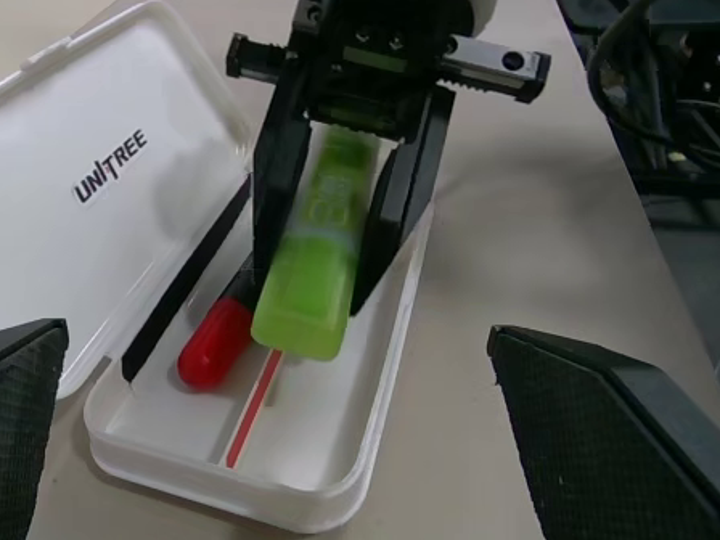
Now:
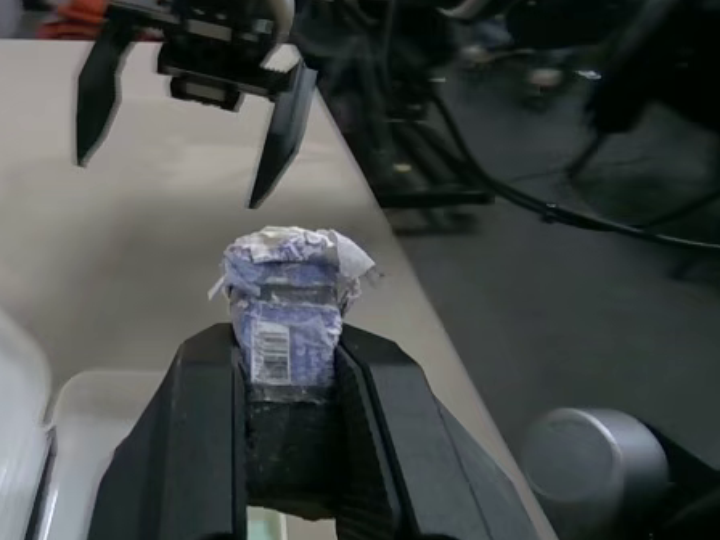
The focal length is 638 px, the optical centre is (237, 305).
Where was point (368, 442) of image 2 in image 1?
on the gripper
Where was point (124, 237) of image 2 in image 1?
hidden
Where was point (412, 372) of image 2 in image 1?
on the gripper
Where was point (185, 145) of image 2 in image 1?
hidden
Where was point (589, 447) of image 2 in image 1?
out of view
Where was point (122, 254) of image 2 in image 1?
hidden
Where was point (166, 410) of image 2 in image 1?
on the gripper
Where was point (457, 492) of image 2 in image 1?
on the gripper
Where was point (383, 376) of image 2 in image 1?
on the gripper
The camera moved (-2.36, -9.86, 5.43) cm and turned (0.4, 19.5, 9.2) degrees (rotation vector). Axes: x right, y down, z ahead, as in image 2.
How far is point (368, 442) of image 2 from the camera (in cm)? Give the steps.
Match in image 1: it moves with the camera, so can't triangulate
Depth ≈ 7.0 cm
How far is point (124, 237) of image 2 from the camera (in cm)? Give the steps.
Match in image 1: hidden, so can't triangulate
Depth ≈ 36.3 cm
